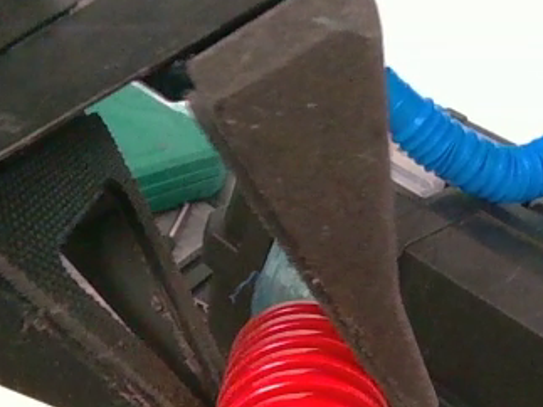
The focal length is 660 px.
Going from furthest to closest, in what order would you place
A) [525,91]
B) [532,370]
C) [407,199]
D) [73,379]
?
1. [525,91]
2. [407,199]
3. [532,370]
4. [73,379]

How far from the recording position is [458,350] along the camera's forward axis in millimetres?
291

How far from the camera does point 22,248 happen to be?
82 mm

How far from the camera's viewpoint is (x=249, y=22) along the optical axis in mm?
67

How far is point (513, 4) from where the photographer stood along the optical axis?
45.2cm

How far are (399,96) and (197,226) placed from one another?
1.033 ft

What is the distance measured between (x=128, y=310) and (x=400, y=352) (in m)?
0.05

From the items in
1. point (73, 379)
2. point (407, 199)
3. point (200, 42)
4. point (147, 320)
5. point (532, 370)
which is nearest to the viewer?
point (200, 42)

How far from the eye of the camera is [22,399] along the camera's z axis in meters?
0.36

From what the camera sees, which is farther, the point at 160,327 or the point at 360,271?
the point at 160,327

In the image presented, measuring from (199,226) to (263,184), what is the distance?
0.52 meters

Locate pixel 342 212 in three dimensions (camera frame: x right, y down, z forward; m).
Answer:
(0.009, 0.001, 0.080)

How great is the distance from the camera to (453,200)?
0.32 metres

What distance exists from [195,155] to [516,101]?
11.05 inches

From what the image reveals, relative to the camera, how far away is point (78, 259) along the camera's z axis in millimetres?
115

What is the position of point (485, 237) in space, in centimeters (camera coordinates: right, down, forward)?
(9.8, 1.6, 29.6)

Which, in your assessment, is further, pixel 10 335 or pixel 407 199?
pixel 407 199

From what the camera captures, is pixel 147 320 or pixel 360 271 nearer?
pixel 360 271

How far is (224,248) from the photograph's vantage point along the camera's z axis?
14.44 inches

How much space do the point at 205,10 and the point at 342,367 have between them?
57 mm

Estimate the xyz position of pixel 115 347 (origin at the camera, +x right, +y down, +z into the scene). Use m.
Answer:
(-0.022, 0.020, 0.091)

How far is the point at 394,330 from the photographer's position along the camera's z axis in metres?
0.10

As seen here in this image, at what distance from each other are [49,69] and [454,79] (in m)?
0.46
